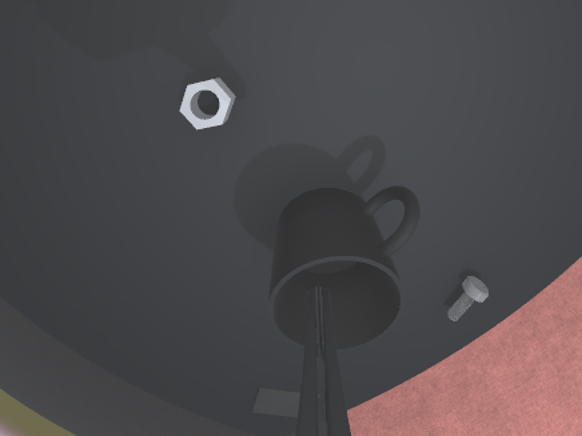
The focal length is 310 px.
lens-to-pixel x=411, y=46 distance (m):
0.182
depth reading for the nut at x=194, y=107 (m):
0.200
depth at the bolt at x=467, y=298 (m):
0.272
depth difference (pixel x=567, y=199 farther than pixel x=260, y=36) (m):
0.047
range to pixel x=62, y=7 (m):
0.159
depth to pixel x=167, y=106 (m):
0.208
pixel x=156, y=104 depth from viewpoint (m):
0.207
